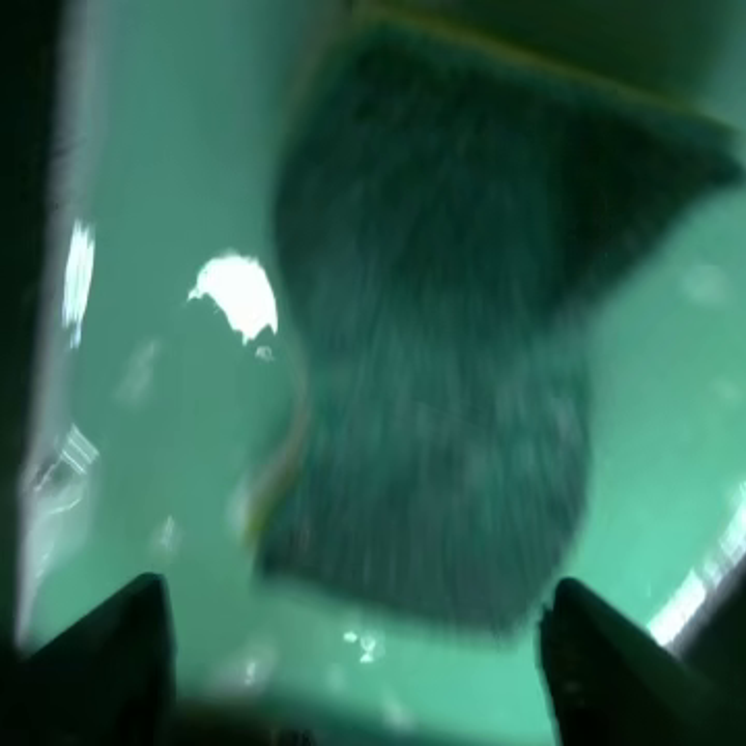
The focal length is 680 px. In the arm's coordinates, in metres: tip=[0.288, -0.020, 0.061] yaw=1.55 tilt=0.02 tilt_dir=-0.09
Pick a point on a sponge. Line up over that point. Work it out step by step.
Sponge: at (438, 355)
Spot straight below the gripper: (352, 446)
Gap right in the picture ≈ 0.016 m
Gap up in the picture ≈ 0.019 m
Picture right, in the arm's axes = (cos(yaw), sin(yaw)) = (cos(1.55), sin(1.55)) = (0.021, 1.000)
Picture up, in the arm's axes = (-sin(yaw), cos(yaw)) = (-1.000, 0.021)
Move = gap right * picture right + gap up * picture up = 0.016 * (0.021, 1.000) + 0.019 * (-1.000, 0.021) = (-0.019, 0.016) m
Goal = tip + move = (0.288, -0.020) + (-0.019, 0.016) = (0.269, -0.004) m
Distance to move = sqrt((-0.019)^2 + 0.016^2) = 0.025 m
Already lined up (within 0.02 m)? 0.025 >= 0.02, so no
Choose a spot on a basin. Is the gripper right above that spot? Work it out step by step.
Basin: at (728, 291)
Spot straight below the gripper: (352, 446)
Gap right in the picture ≈ 0.077 m
Gap up in the picture ≈ 0.027 m
Picture right, in the arm's axes = (cos(yaw), sin(yaw)) = (cos(1.55), sin(1.55)) = (0.021, 1.000)
Picture up, in the arm's axes = (-sin(yaw), cos(yaw)) = (-1.000, 0.021)
Move = gap right * picture right + gap up * picture up = 0.077 * (0.021, 1.000) + 0.027 * (-1.000, 0.021) = (-0.025, 0.078) m
Goal = tip + move = (0.288, -0.020) + (-0.025, 0.078) = (0.263, 0.058) m
Distance to move = sqrt((-0.025)^2 + 0.078^2) = 0.082 m
Lined up (within 0.02 m)? 0.082 >= 0.02, so no
